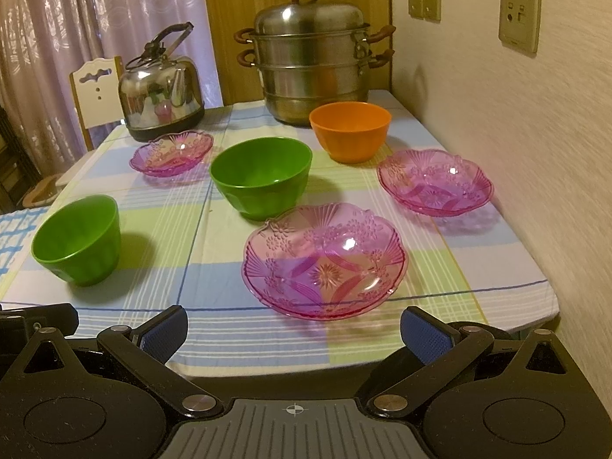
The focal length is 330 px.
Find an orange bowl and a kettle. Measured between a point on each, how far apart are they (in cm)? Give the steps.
Orange bowl: at (347, 120), depth ~ 63.3 cm
Kettle: at (158, 87), depth ~ 70.4 cm
Difference in the image plane ~ 46.2 cm
Depth difference = 70.4 - 63.3 = 7.1 cm
Straight-line distance = sqrt(difference in the image plane**2 + depth difference**2) = sqrt(46.2**2 + 7.1**2) = 46.7 cm
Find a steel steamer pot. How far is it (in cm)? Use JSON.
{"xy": [311, 55], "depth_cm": 61.6}
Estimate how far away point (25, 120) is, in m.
1.67
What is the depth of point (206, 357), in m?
0.32
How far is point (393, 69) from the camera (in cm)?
86.2
